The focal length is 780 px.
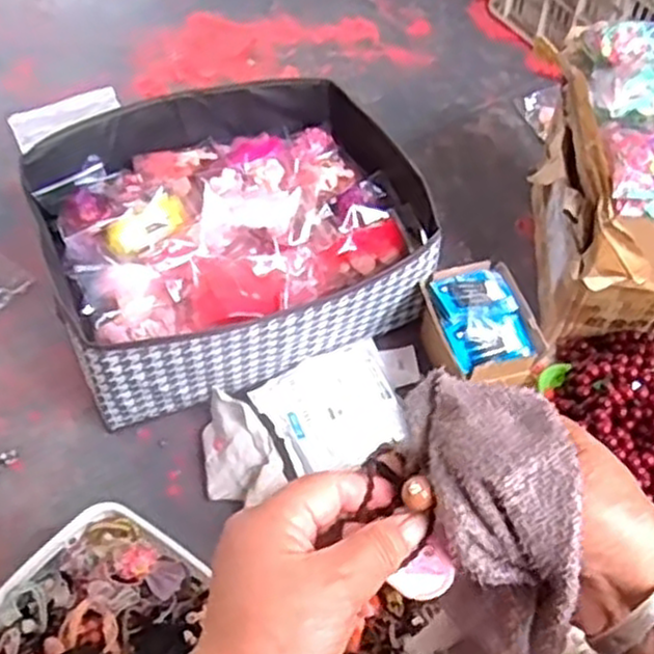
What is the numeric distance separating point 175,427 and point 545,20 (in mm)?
929

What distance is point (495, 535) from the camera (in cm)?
31.2

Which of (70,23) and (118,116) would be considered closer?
(118,116)

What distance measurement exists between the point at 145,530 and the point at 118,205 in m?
0.40

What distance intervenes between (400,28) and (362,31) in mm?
68

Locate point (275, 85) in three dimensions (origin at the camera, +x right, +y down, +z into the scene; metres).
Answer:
(-0.064, -0.305, 1.005)

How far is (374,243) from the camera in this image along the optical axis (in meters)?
0.92

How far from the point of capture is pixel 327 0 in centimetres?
143.3

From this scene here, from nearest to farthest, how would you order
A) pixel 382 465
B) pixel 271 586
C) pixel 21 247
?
pixel 271 586
pixel 382 465
pixel 21 247

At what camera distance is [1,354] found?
3.191 ft

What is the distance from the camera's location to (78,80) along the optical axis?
4.259ft

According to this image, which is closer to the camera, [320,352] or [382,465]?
[382,465]

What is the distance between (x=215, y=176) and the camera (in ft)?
3.21

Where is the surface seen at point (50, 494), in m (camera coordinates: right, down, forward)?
(-0.310, 0.189, 0.887)

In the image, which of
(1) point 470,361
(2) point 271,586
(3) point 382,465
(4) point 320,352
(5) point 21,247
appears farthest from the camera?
(5) point 21,247

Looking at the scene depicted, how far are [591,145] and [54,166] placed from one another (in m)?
0.62

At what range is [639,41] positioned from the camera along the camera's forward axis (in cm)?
83.3

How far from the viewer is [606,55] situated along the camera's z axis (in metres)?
0.84

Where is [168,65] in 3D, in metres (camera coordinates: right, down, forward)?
(-0.254, -0.420, 1.288)

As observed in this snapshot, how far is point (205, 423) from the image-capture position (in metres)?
0.91

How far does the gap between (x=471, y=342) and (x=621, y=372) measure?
0.17m

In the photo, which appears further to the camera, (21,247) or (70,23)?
(70,23)

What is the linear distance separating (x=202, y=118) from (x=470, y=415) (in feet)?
2.61
